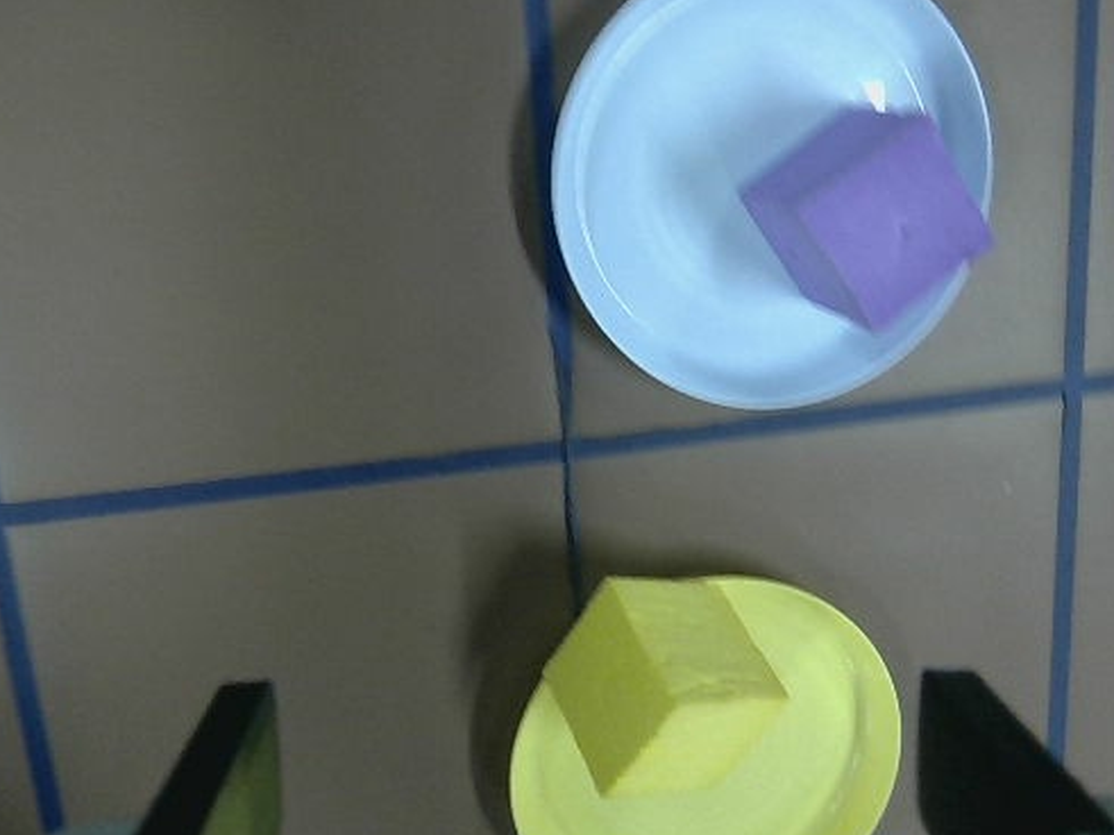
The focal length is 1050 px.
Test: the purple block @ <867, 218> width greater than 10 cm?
No.
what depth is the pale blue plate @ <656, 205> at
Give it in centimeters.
The camera is 43.6 cm from the pale blue plate @ <656, 205>.
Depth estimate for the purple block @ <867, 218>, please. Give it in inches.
About 15.5 in from the camera.
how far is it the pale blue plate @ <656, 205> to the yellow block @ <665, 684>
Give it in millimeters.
Around 190 mm, point to point.
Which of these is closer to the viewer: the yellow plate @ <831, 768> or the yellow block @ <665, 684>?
The yellow block is nearer.
